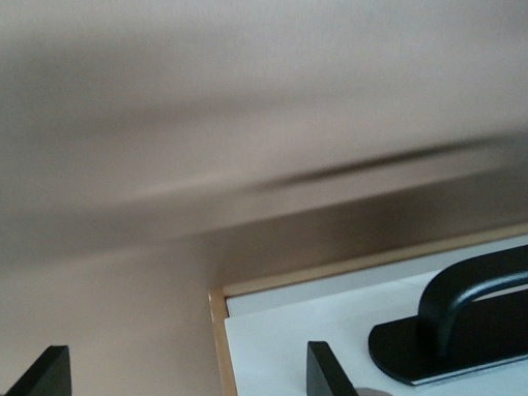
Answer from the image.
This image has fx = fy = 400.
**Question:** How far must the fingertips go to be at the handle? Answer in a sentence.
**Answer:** The handle is located 0.152 m from the end effector's fingertips.

